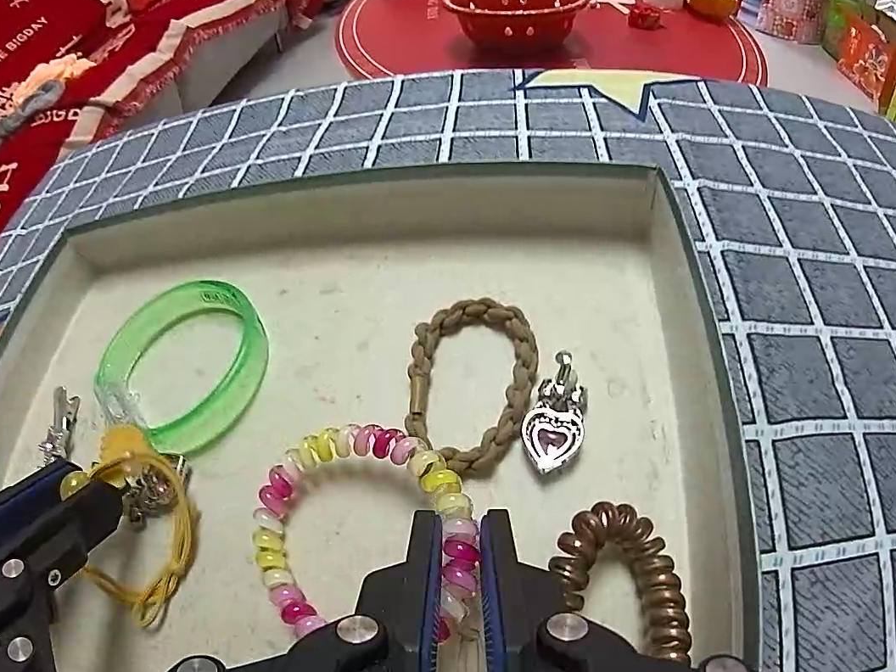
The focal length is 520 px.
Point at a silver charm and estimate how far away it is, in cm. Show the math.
Location: (552, 428)
Edges: (535, 404), (583, 426)
Apparent span = √((583 - 535)² + (426 - 404)²) = 53 px
Real span ≈ 1.6 cm
Depth = focal length · real span / apparent span = 520 · 1.6 / 53 = 15.7 cm
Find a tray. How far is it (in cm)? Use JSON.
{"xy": [340, 263], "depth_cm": 20.4}
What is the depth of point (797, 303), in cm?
17.4
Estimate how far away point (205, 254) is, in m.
0.217
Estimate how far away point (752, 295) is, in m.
0.178
